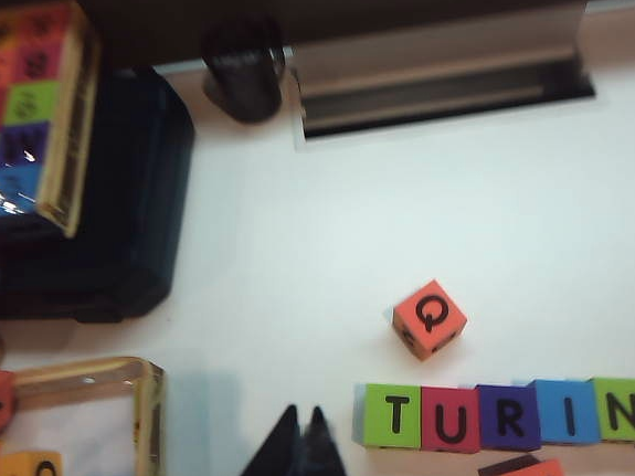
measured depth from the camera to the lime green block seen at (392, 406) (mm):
446
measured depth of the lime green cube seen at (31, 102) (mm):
499
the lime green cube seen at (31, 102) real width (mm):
51
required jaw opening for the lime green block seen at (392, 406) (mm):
48
